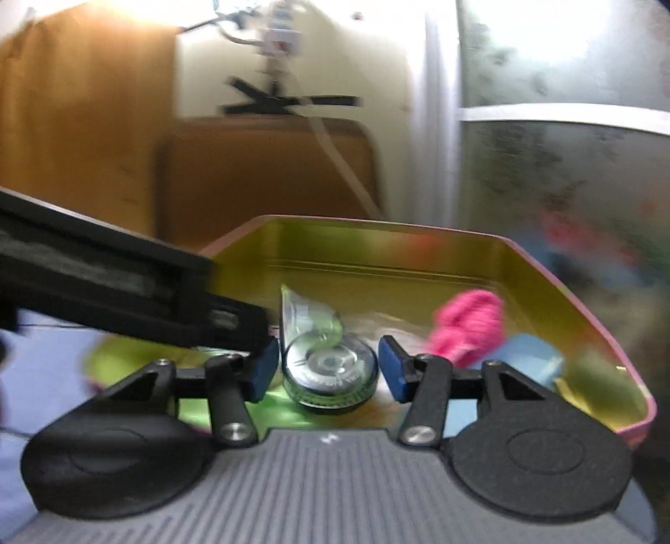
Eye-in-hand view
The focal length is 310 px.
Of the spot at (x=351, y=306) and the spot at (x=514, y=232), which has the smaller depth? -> The spot at (x=351, y=306)
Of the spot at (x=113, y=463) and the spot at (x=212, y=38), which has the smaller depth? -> The spot at (x=113, y=463)
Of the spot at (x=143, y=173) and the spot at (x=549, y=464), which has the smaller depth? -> The spot at (x=549, y=464)
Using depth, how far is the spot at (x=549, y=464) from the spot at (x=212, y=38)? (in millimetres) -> About 598 millimeters
